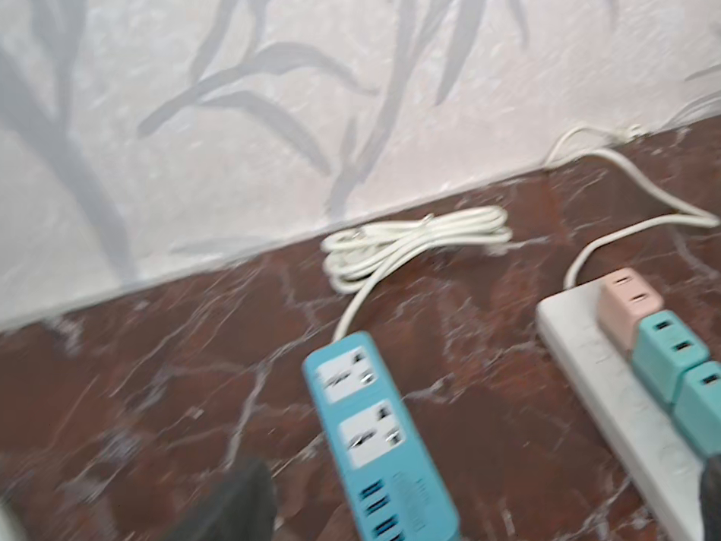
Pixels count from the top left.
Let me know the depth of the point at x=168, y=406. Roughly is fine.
Looks like 447 millimetres.
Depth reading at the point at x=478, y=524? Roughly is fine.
About 327 millimetres.
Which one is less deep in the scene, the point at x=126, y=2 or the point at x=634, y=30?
The point at x=126, y=2 is closer.
